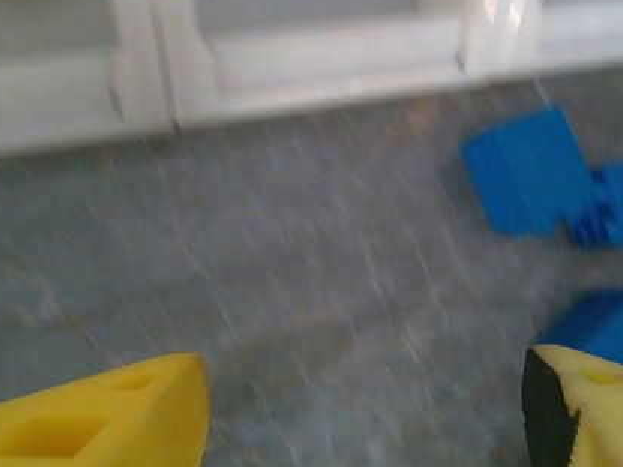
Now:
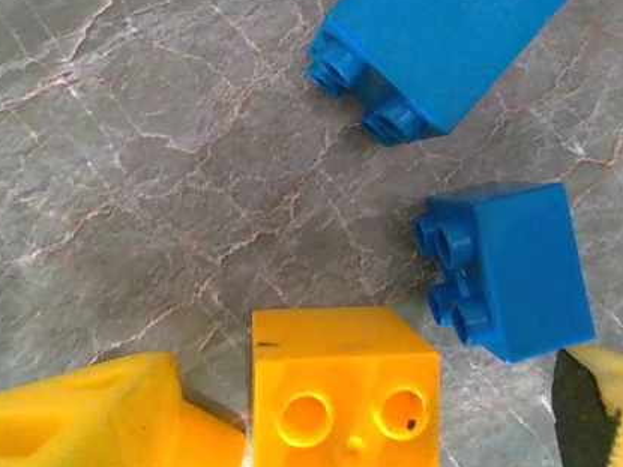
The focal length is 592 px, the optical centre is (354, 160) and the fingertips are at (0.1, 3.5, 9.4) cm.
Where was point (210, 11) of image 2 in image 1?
[486, 317]
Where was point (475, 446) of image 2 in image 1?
out of view
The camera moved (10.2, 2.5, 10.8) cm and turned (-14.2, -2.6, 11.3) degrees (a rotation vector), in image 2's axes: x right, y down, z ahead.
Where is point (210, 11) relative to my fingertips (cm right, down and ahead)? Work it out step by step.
In image 1: (486, 317)
Lens distortion: small
With the camera's turn undone = (486, 317) rotated by (14.2, 2.6, -11.3) degrees = (524, 138)
Disparity in x = 524 − 210 = 314 px
Pixels from centre = 524 − 354 = 170 px
Depth = (focal length × move right − pixels from centre × move ahead) / disparity = (592 × 10.2 − 170 × 10.8) / 314 = (6038.4 − 1836) / 314 = 4202.4 / 314 = 13.4 cm
Right of the camera = (x − centre x) × depth / focal length = (210 − 354) × 13.4 / 592 = -3.3 cm
Down from the camera = (y − centre y) × depth / focal length = (11 − 160) × 13.4 / 592 = -3.4 cm
Offset = (right, down, depth) − fingertips = (-3.3, -3.4, 13.4) − (0.1, 3.5, 9.4) = (-3.4, -6.9, 4.0) cm
Between the fingers? no
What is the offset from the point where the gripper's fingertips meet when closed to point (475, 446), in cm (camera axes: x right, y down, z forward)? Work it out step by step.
In image 1: out of view, so can't triangulate
Depth by eye ≈ 14.2 cm
Right of the camera = (x − centre x) × depth / focal length = (475 − 354) × 14.2 / 592 = 2.9 cm
Down from the camera = (y − centre y) × depth / focal length = (446 − 160) × 14.2 / 592 = 6.9 cm
Offset = (right, down, depth) − fingertips = (2.9, 6.9, 14.2) − (0.1, 3.5, 9.4) = (2.8, 3.4, 4.8) cm
Between the fingers? no
